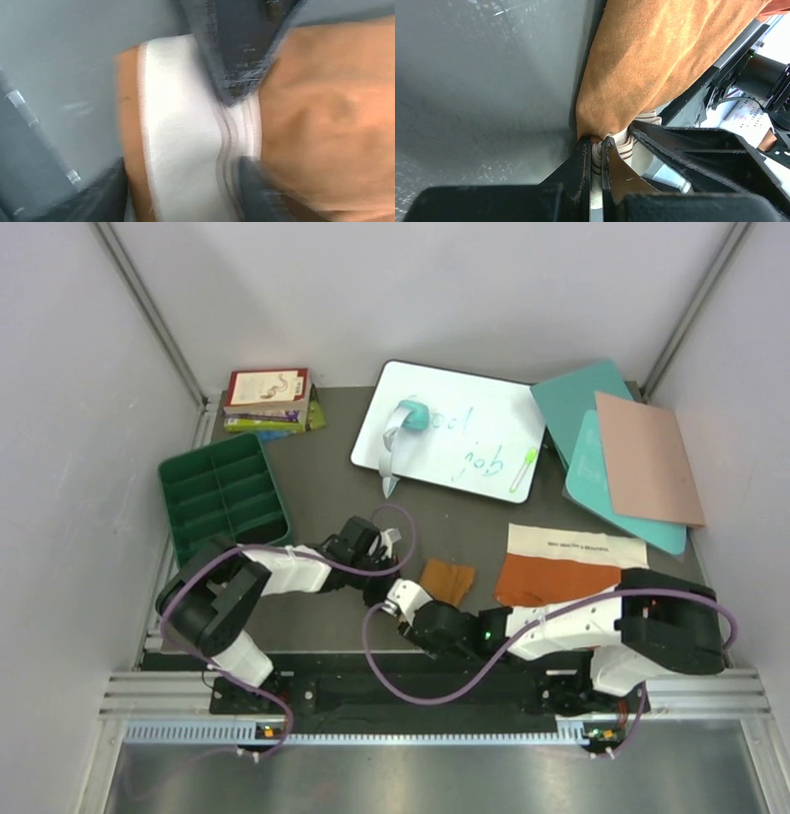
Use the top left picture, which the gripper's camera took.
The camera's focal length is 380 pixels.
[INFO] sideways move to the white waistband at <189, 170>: Right by 0.2 cm
